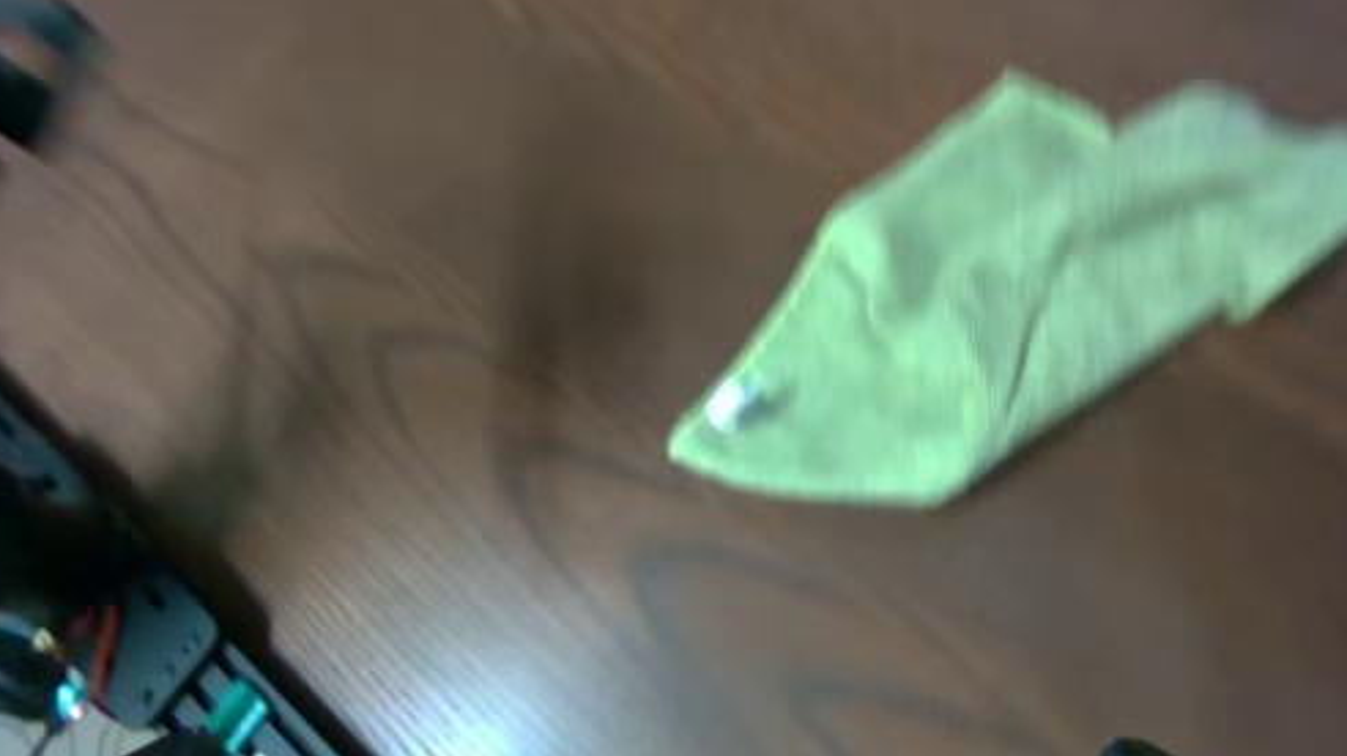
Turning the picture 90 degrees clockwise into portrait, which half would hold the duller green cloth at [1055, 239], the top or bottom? Bottom
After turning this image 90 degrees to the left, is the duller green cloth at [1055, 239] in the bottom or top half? Top
